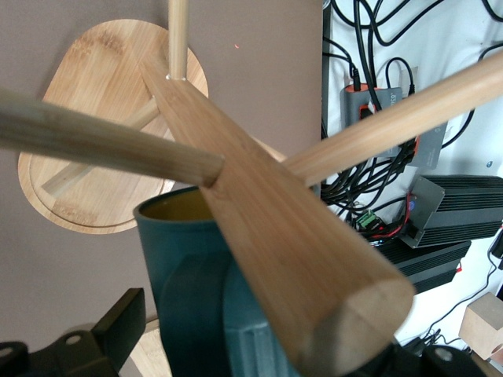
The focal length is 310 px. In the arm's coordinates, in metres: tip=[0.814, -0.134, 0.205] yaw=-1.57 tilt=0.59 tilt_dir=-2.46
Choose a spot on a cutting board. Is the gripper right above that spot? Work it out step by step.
Cutting board: pixel (97, 82)
Spot straight below the gripper: (167, 160)
Error right in the picture ≈ -0.048 m
Error up in the picture ≈ 0.089 m
Picture right, in the arm's axes = (cos(yaw), sin(yaw)) = (cos(-1.57), sin(-1.57)) = (0.001, -1.000)
Picture up, in the arm's axes = (-sin(yaw), cos(yaw)) = (1.000, 0.001)
Move = error right * picture right + error up * picture up = -0.048 * (0.001, -1.000) + 0.089 * (1.000, 0.001) = (0.089, 0.048) m
New position = tip + move = (0.814, -0.134) + (0.089, 0.048) = (0.903, -0.086) m
Length of the move = sqrt(0.089^2 + 0.048^2) = 0.101 m
Lined up (within 0.02 m)? 0.101 >= 0.02, so no
